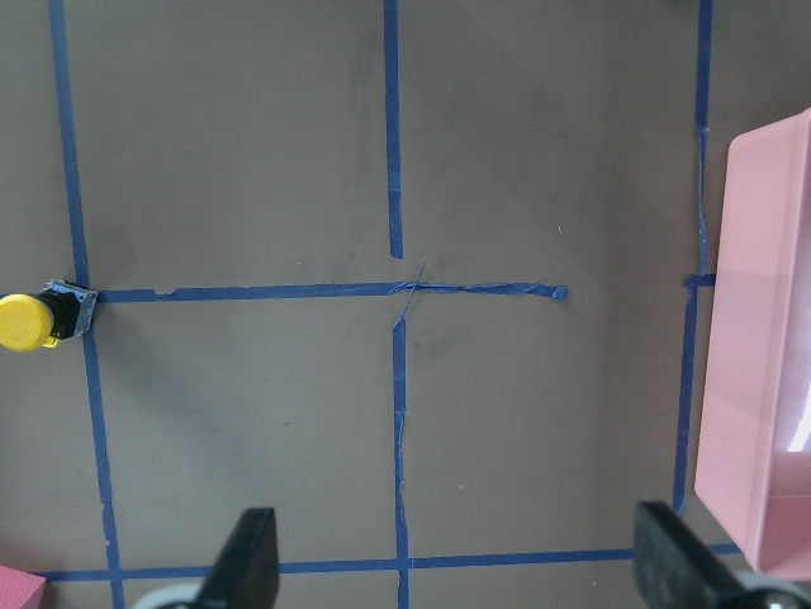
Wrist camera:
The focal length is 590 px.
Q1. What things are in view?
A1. Blue tape, yellow-topped object, pink bin, pink object, gripper tips

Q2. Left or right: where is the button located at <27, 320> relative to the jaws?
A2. The button located at <27, 320> is positioned to the gripper's left.

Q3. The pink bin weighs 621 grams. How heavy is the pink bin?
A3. The pink bin weighs 621 grams.

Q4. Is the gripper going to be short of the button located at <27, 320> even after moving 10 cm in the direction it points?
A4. Yep.

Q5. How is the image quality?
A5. Mostly sharp, with blurry gripper tips

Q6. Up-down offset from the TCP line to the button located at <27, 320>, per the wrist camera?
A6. In gripper coordinates, the vertical delta from the gripper's pointing axis to the button located at <27, 320> is 2.6 cm up.

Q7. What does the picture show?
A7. A grey surface marked with a grid of blue tape, with a yellow-topped black object on the left and a pink bin on the right.

